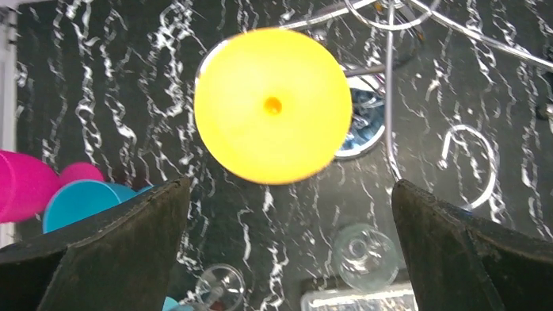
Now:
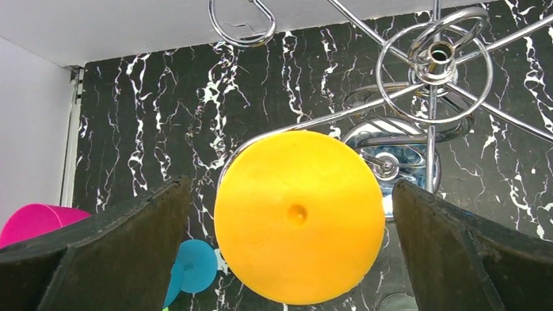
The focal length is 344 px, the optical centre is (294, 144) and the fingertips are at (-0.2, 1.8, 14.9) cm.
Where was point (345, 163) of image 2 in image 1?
[317, 58]
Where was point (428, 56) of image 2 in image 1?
out of view
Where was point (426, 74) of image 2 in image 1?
out of view
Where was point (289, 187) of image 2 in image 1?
[265, 81]
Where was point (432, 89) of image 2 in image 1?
[390, 0]
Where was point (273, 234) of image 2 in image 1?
[252, 123]
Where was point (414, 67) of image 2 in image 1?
out of view
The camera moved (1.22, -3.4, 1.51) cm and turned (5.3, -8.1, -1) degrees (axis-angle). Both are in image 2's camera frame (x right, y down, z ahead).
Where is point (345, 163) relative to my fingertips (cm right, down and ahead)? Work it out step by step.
Match in image 1: (317, 58)
Lens distortion: small
Corrected for the turn = (317, 58) rotated by (-5.3, 8.1, 1) degrees = (367, 91)
Parallax in y = 91 - 163 = -72 px
Pixels from centre = 91 - 144 = -53 px
Depth = (focal length · move down - pixels from centre · move ahead) / parallax = (344 · (-3.4) - (-53) · 1.51) / (-72) = (-1169.6 - (-80.03)) / (-72) = -1089.57 / (-72) = 15.1 cm
Right of the camera = (x - centre x) · depth / focal length = (345 - 294) · 15.1 / 344 = 2.2 cm
Down from the camera = (y - centre y) · depth / focal length = (163 - 144) · 15.1 / 344 = 0.8 cm
From the fingertips = (right, down, depth) - fingertips = (2.2, 0.8, 15.1) - (-0.2, 1.8, 14.9) = (2.4, -1.0, 0.2) cm
Between the fingers? maybe
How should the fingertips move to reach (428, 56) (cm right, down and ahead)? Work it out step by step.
Match in image 1: out of view, so can't triangulate
Depth by eye ≈ 15.7 cm
Right of the camera = (x - centre x) · depth / focal length = (428 - 294) · 15.7 / 344 = 6.1 cm
Down from the camera = (y - centre y) · depth / focal length = (56 - 144) · 15.7 / 344 = -4.0 cm
From the fingertips = (right, down, depth) - fingertips = (6.1, -4.0, 15.7) - (-0.2, 1.8, 14.9) = (6.3, -5.8, 0.8) cm
Between the fingers? no
